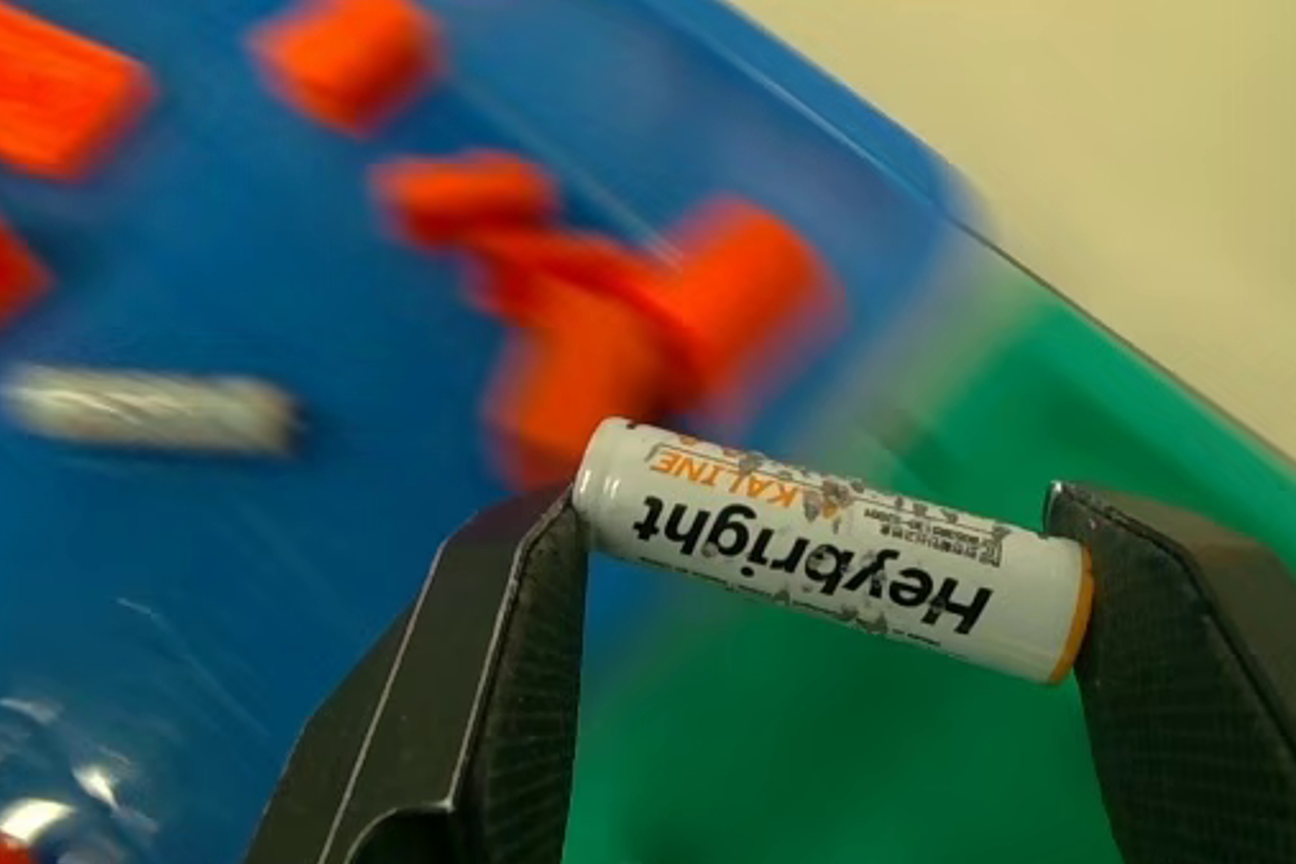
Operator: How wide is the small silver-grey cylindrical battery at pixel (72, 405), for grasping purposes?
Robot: 0.6 inches
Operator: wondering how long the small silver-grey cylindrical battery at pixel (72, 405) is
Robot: 2.3 inches
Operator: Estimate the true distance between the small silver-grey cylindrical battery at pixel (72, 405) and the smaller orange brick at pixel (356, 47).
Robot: 3.9 inches
